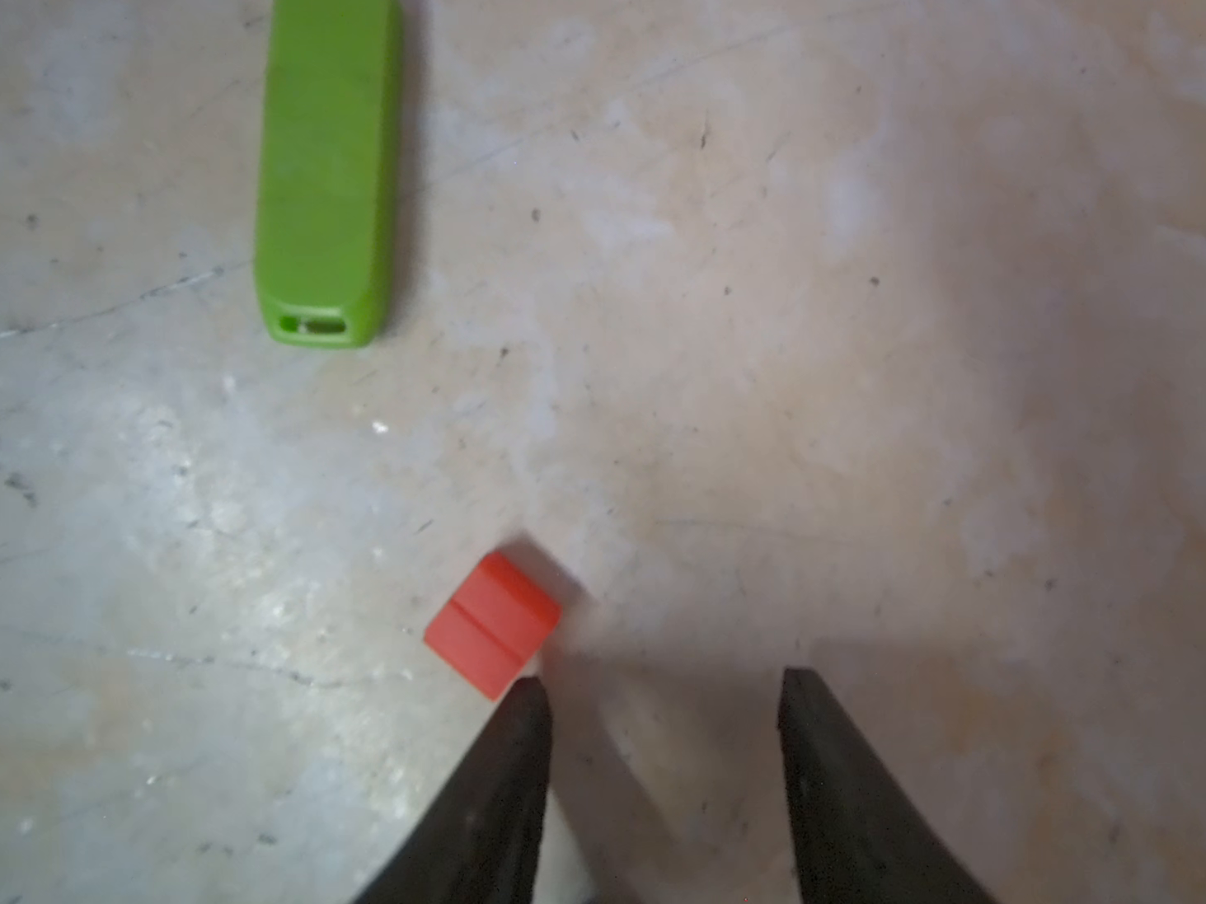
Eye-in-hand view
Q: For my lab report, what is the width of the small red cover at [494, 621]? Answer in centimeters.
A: 1.7 centimeters
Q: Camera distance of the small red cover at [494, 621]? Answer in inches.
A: 3.6 inches
